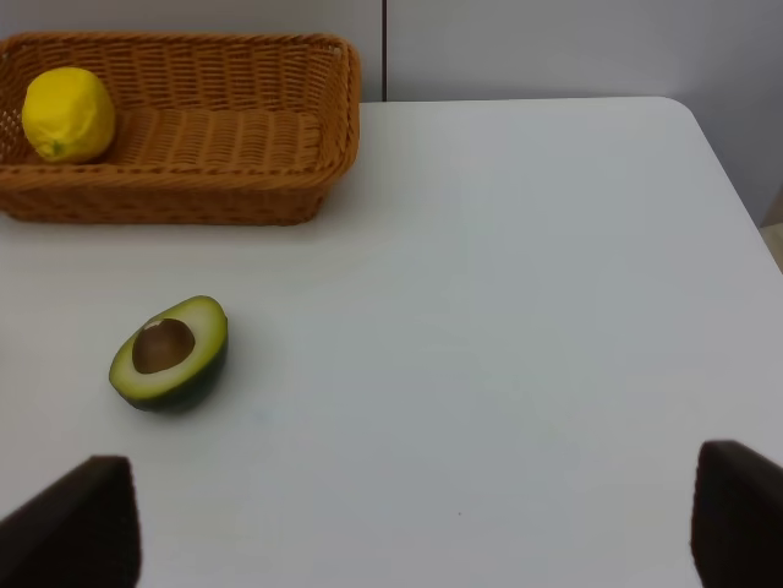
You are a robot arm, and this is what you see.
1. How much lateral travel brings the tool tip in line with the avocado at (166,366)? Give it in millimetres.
123 millimetres to the left or so.
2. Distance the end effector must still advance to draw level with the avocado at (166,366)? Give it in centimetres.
27.9 centimetres more.
